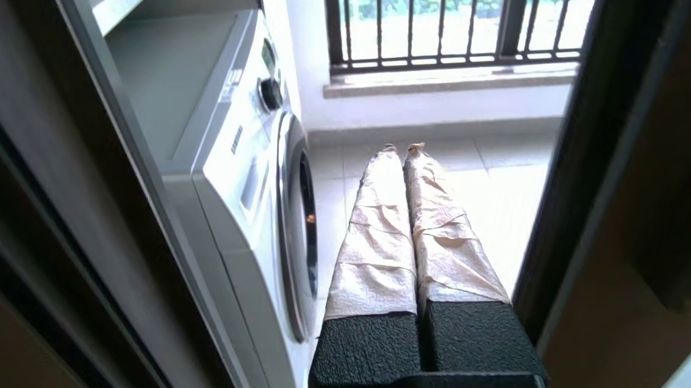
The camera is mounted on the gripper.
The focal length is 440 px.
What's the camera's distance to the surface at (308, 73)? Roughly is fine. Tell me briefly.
The range from the camera to the surface at (308, 73) is 6 ft.
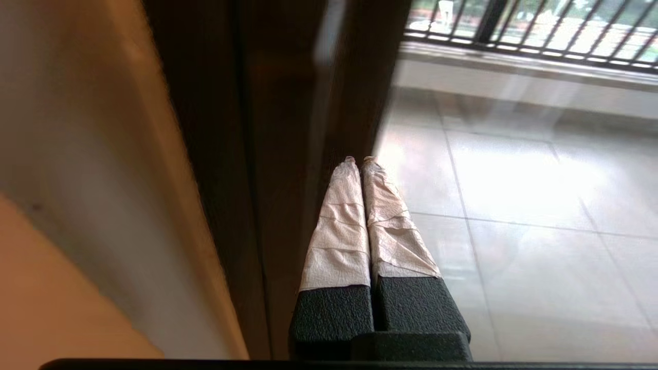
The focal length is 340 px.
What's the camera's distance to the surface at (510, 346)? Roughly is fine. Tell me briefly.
The range from the camera to the surface at (510, 346) is 4 ft.
